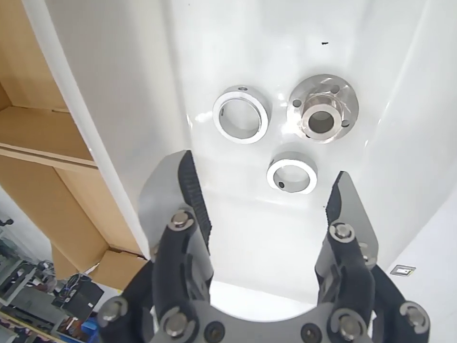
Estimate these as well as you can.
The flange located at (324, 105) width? 5.5 centimeters
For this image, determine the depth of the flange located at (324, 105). 16.1 centimeters
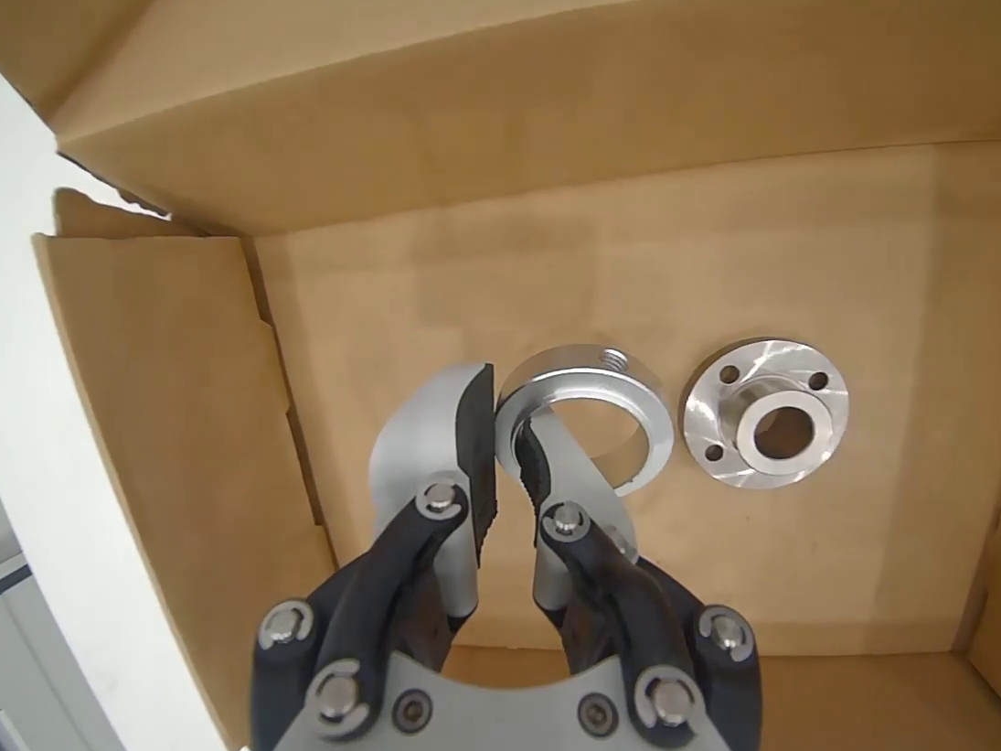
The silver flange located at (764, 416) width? 5.7 centimeters
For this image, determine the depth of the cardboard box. 12.7 centimeters
